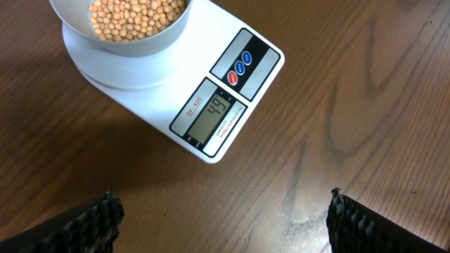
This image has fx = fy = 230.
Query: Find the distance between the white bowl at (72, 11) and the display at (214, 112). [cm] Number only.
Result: 15
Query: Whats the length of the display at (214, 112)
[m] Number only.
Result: 0.05
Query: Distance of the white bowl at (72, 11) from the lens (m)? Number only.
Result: 0.19
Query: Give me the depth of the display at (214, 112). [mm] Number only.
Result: 237
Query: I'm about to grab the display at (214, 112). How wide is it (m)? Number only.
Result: 0.02
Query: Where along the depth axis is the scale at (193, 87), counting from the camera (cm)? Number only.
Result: 24
